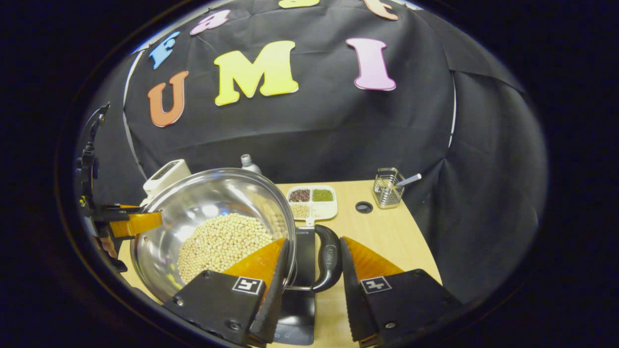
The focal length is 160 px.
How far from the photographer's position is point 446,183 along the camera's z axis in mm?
598

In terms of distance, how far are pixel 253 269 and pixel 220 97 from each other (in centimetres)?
71.9

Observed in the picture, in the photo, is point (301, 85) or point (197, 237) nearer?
point (197, 237)

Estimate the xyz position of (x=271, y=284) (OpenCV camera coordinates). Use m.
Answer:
(-0.021, 0.067, 0.063)

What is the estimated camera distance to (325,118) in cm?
58.1

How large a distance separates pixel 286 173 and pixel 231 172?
1.619 feet

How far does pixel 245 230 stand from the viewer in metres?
0.191

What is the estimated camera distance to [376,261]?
84 mm

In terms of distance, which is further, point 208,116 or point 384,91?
point 208,116

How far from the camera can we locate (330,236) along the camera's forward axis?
0.120 m

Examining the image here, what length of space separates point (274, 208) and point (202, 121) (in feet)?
2.191

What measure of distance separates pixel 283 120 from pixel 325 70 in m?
0.288

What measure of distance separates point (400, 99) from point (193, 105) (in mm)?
897

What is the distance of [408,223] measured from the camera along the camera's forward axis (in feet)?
1.168

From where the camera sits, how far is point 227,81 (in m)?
0.496

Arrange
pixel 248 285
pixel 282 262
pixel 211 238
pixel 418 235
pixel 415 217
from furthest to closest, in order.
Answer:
pixel 415 217
pixel 418 235
pixel 211 238
pixel 282 262
pixel 248 285

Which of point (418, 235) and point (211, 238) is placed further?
point (418, 235)

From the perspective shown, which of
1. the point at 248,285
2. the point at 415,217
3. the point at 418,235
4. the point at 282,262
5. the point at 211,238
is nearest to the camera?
the point at 248,285

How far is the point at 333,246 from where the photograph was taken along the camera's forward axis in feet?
0.359

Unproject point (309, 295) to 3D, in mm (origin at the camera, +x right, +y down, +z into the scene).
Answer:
(-2, 233, 193)

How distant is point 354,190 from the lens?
52.3 centimetres

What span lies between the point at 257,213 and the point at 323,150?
49.2 cm

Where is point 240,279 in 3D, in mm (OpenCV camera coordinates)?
(-37, 63, 60)
